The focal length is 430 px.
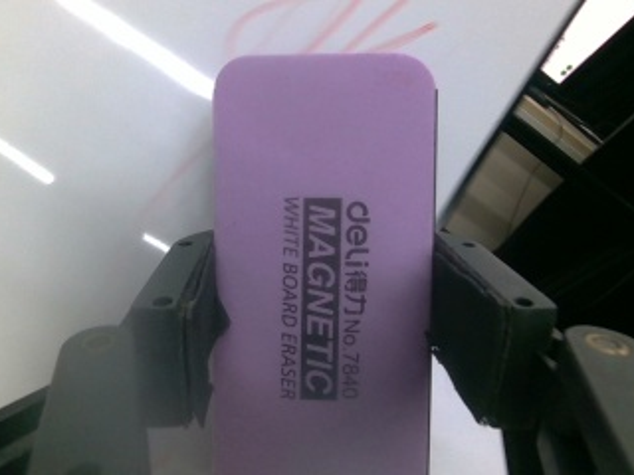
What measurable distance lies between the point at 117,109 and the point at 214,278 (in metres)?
0.062

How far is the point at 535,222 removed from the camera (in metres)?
1.315

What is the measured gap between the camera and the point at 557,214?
1250 mm

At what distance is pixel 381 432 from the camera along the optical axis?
9.2 cm

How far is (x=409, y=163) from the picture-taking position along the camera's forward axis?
0.089 metres

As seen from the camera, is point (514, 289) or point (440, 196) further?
point (440, 196)

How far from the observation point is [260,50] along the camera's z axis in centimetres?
12.5

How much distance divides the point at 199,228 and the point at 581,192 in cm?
121.7

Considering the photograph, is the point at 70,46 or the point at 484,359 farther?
the point at 70,46

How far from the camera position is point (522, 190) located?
1574 mm

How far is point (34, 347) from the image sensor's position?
0.110 meters

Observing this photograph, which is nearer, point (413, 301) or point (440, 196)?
point (413, 301)

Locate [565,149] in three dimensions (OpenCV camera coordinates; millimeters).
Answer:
(753, -269, 1367)

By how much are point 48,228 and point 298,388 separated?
7.9 cm

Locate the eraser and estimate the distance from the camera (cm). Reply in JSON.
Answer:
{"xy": [323, 258], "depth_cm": 8.9}

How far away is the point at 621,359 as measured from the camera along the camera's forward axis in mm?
65

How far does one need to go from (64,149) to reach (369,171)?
0.084 m

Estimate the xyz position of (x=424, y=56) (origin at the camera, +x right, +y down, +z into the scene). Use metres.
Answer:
(0.033, -0.056, 0.135)
